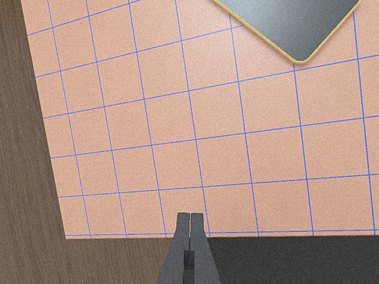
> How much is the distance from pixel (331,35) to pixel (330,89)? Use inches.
Around 1.9 in.
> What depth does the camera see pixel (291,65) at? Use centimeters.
Around 23.5 cm.
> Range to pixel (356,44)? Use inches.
Around 8.6 in.
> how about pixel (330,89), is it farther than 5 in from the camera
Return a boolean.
True
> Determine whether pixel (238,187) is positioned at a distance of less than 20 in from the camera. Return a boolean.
True
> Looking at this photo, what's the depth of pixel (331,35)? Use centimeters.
Around 22.3 cm.
